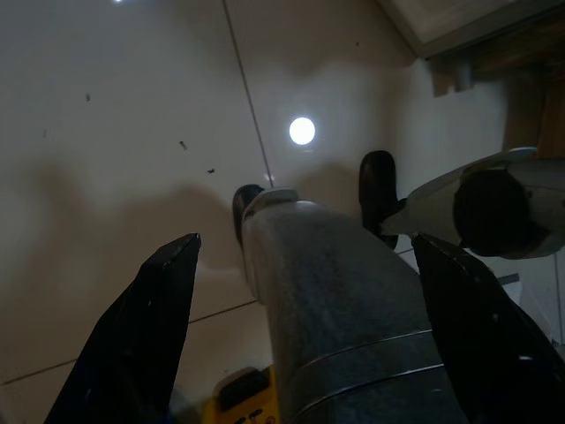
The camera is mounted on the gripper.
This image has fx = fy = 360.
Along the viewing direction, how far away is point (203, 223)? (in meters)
0.597
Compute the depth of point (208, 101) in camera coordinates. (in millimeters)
569
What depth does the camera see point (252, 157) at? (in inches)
23.6
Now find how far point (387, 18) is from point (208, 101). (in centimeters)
33.5
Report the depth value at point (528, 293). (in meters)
0.783
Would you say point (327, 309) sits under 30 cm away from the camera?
yes
